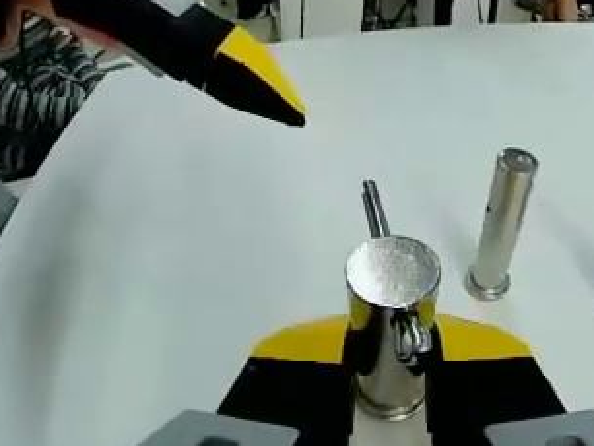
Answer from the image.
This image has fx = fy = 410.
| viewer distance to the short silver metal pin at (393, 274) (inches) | 3.3 |
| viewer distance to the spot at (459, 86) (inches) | 11.5 |
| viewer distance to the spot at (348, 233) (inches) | 7.5 |
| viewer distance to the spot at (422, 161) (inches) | 8.8 |
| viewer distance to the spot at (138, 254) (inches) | 7.6 |
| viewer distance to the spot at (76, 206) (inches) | 9.0 |
